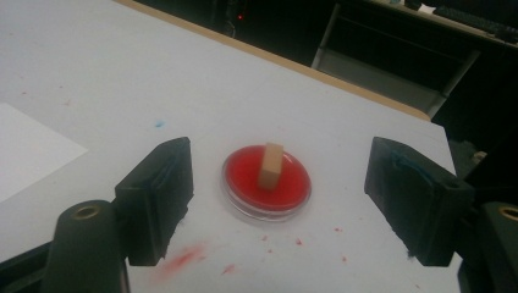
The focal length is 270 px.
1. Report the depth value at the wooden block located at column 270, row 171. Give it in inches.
8.0 in.
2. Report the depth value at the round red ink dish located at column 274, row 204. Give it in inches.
8.2 in.
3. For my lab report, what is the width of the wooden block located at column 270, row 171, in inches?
0.6 in.
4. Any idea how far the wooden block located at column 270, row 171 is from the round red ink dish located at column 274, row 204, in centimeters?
2.7 cm.
